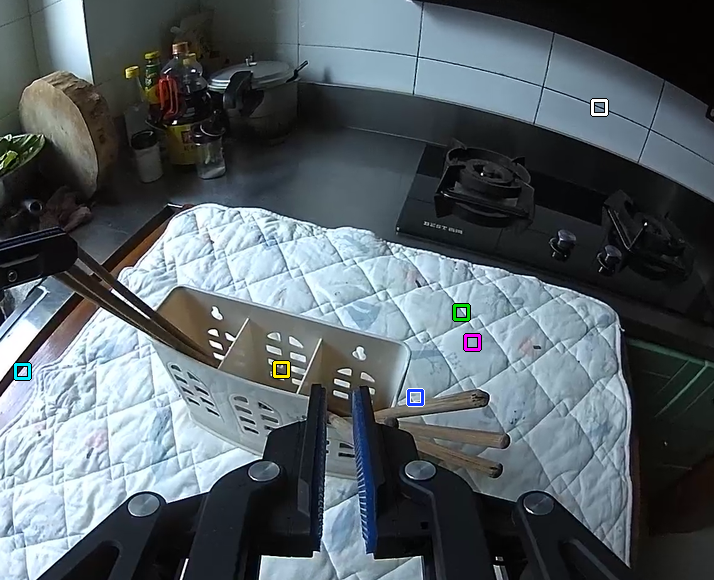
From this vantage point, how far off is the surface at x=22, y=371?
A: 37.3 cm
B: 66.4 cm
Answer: A
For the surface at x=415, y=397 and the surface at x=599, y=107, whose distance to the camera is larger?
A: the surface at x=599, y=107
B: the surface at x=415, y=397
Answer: A
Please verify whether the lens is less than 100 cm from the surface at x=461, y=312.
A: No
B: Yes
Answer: B
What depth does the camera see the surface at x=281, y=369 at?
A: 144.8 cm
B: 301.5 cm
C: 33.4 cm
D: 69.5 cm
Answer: C
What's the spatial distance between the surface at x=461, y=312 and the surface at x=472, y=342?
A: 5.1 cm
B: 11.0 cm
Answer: A
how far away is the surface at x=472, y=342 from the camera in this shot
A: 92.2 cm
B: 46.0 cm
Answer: B
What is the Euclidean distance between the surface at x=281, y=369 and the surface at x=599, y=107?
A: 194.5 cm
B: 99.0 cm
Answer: B
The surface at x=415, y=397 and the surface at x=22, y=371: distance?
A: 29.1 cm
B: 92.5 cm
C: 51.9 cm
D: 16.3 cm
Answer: C
